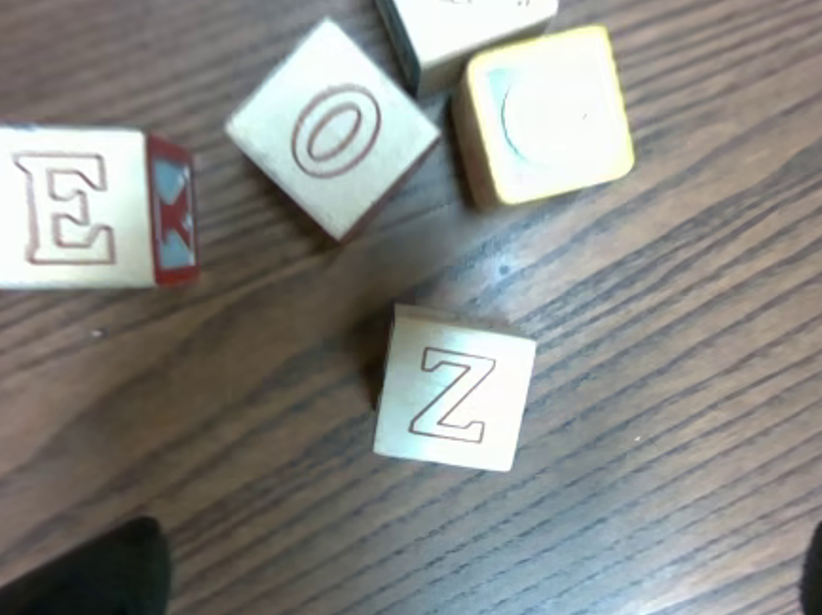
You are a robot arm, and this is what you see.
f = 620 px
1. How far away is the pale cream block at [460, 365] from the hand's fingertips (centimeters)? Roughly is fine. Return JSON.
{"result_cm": 4}
